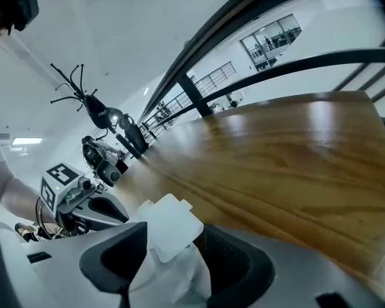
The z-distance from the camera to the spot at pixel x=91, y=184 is 191 mm.
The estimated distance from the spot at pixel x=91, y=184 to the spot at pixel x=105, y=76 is 4468 mm.
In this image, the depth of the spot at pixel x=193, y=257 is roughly 101 mm.
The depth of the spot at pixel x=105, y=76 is 2804 mm.
